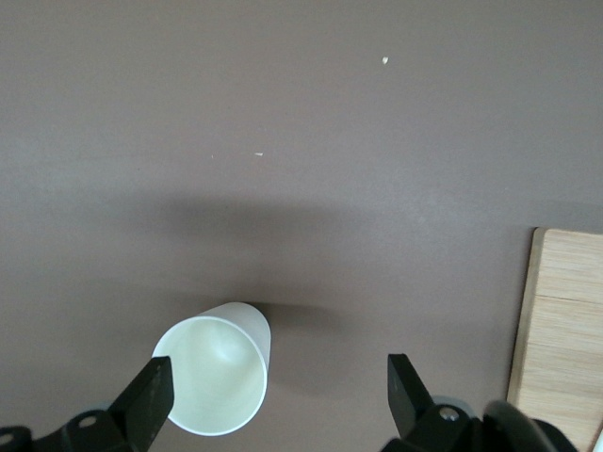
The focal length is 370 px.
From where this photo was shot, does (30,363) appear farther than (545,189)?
Yes

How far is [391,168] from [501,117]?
0.10 m

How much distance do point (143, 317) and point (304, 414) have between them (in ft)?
0.53

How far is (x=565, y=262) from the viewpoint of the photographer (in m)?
0.29

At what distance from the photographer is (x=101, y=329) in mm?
319

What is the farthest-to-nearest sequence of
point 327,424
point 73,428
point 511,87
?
point 327,424 > point 511,87 > point 73,428

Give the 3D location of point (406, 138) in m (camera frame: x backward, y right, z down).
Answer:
(-0.293, 0.083, -0.071)

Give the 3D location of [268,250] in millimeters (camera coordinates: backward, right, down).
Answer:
(-306, -30, 19)

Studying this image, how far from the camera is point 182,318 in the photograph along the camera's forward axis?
12.37 inches

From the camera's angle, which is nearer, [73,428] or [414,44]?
[73,428]

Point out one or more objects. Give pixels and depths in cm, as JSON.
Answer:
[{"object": "cup", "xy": [215, 376], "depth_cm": 28.1}]

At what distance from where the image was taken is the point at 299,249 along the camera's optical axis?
30.4 centimetres

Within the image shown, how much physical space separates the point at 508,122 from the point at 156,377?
11.82 inches

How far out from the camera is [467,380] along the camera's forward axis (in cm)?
30.1

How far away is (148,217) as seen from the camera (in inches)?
12.24

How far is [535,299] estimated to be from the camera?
289mm

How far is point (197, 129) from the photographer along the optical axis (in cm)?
30.4

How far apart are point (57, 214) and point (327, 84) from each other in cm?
25.8
